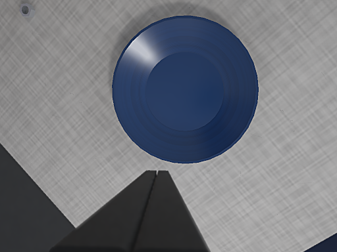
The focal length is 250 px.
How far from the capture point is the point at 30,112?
37.6 centimetres

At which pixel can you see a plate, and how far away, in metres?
[185, 89], 0.321 metres

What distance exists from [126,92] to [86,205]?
0.628 feet

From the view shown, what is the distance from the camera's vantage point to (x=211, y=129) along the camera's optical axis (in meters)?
0.32

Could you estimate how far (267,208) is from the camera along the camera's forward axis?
0.34 m

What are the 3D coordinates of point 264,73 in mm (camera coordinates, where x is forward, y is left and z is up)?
(303, -118, 64)

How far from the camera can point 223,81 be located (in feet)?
1.01

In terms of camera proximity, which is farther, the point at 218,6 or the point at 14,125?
the point at 14,125

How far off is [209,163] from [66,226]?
4.366 ft

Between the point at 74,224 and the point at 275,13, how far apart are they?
413 millimetres

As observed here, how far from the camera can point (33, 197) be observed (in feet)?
4.62

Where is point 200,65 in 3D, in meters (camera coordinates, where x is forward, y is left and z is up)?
(0.312, -0.040, 0.076)

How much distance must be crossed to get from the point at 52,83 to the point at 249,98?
0.27 m

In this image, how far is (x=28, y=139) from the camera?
1.265 ft

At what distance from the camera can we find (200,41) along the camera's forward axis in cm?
30.0

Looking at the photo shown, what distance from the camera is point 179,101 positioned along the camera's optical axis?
32.6 centimetres

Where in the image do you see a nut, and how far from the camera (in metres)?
(24, 8), 0.343 metres

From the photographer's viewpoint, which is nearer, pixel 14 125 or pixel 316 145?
pixel 316 145
